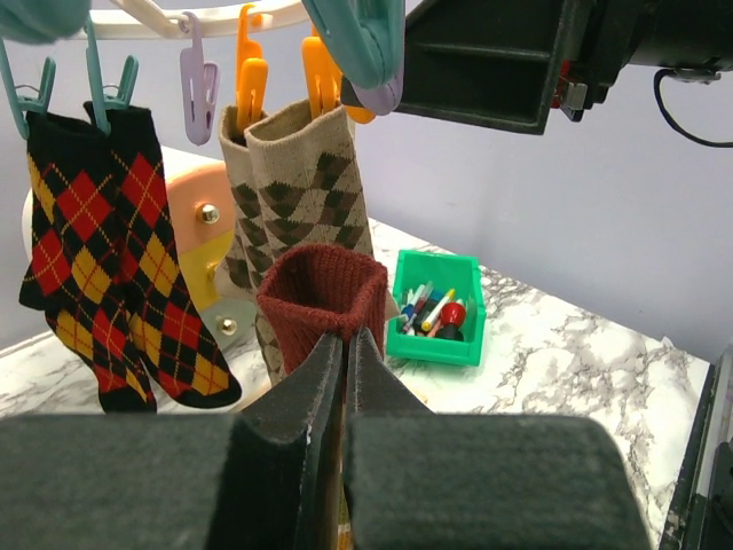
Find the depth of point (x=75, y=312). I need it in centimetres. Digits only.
38.6
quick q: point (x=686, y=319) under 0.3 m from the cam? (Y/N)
N
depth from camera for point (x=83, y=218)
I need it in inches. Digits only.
13.1
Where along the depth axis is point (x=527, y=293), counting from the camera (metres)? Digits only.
0.755
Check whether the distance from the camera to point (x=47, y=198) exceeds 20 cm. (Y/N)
Y
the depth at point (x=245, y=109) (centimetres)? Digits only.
28.8
